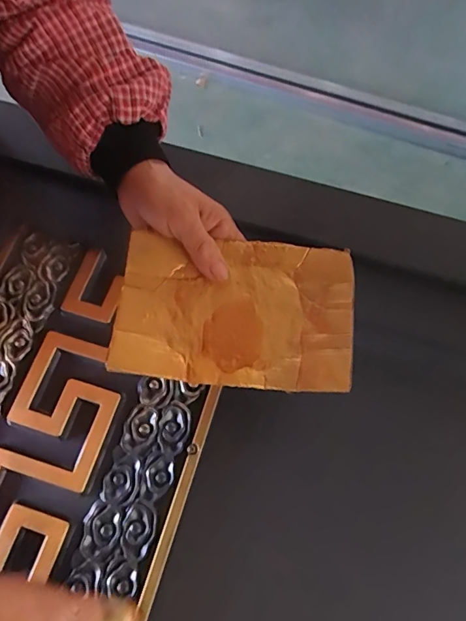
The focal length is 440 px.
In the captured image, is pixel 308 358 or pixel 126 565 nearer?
pixel 308 358

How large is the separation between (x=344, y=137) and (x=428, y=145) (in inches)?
10.84

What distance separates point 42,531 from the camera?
0.373 meters

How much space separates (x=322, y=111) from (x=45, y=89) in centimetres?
123.6

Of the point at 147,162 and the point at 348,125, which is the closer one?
the point at 147,162

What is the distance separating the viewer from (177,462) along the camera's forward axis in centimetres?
39.9

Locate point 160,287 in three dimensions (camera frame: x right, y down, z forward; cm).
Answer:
(-5.4, -1.7, 33.0)

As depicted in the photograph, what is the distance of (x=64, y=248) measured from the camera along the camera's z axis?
46.6cm

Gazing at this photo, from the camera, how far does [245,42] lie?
4.892 ft

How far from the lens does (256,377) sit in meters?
0.309

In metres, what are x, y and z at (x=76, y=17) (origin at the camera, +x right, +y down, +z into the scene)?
(-0.114, -0.214, 0.321)

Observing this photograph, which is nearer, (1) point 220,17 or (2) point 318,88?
(2) point 318,88

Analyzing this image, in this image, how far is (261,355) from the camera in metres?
0.316

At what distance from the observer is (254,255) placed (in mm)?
339

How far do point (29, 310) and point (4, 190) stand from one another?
0.142 m

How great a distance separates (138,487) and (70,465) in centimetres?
6.4

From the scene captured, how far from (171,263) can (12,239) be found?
23.7 centimetres

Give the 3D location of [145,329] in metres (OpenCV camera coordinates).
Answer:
(-0.063, 0.014, 0.317)

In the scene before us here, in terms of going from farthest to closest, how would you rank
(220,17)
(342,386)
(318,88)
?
(220,17), (318,88), (342,386)

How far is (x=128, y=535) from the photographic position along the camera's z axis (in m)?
0.377

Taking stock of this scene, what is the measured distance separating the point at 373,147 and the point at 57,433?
1376 millimetres

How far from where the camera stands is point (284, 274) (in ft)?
1.099

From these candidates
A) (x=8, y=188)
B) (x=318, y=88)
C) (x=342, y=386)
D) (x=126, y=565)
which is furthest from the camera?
(x=318, y=88)
